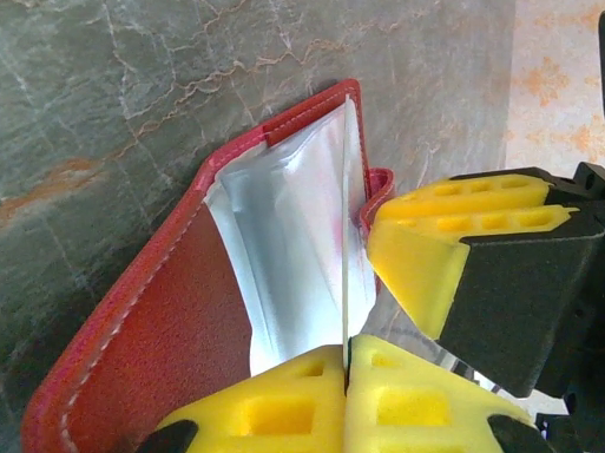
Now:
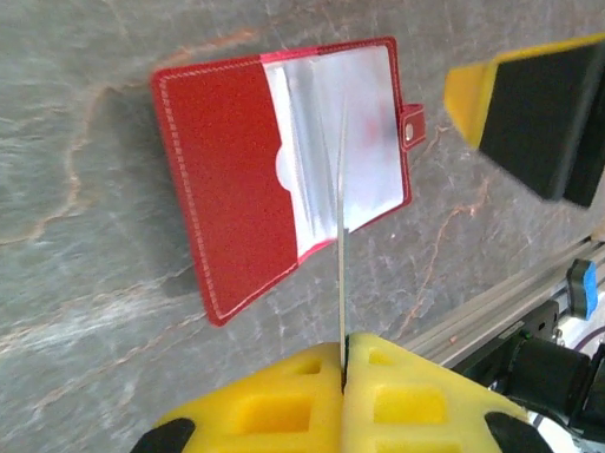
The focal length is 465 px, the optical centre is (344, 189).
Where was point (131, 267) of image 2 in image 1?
out of view
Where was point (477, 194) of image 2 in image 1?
hidden
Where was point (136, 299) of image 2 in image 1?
out of view
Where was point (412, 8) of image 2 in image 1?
[354, 58]
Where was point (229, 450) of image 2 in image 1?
on the gripper
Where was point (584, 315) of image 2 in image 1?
hidden
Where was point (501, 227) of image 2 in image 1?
hidden
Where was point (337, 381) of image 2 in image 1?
on the gripper
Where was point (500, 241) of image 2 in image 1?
hidden
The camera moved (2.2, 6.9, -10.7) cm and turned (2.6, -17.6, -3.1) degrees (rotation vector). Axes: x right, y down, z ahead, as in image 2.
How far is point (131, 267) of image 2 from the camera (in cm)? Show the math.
Match in image 1: out of view, so can't triangulate
Depth: about 18.4 cm
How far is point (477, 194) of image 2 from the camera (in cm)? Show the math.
Match in image 1: hidden, so can't triangulate
Depth: about 36.8 cm
